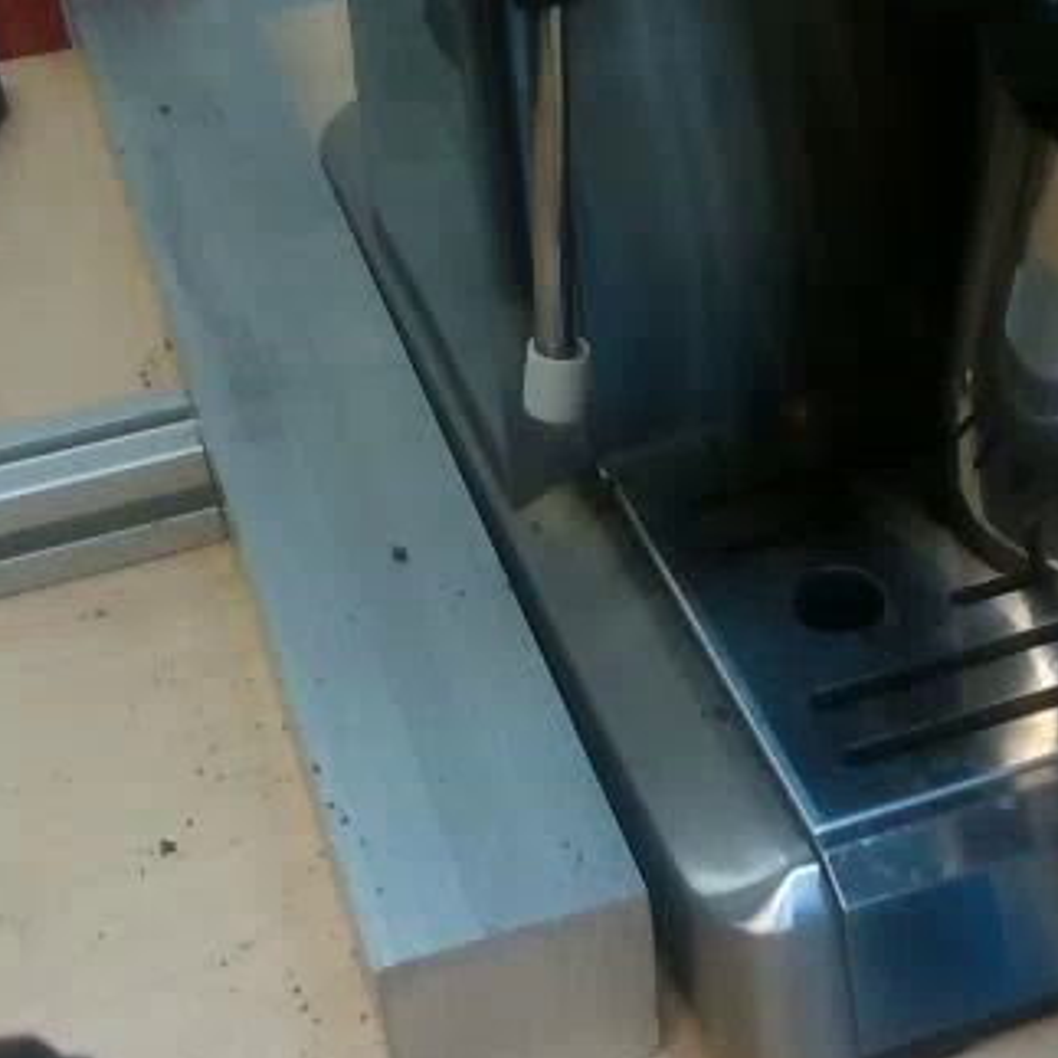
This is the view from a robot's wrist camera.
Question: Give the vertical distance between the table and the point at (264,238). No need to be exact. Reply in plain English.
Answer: It's 5 centimetres up.

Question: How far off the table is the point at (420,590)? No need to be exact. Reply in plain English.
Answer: Its height is 5 centimetres.

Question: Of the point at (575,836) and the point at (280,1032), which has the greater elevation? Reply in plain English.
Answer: The point at (575,836) is higher.

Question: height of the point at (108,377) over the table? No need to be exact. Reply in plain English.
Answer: Its height is 0 centimetres.

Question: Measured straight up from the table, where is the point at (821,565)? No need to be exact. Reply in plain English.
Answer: It's 6 centimetres up.

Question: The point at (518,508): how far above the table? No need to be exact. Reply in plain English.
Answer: It's 5 centimetres up.

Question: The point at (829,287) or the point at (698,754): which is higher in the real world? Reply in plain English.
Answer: The point at (829,287) is higher.

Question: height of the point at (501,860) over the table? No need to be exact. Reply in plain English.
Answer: It's 5 centimetres up.

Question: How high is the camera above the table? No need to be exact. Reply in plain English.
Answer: It's 33 centimetres up.

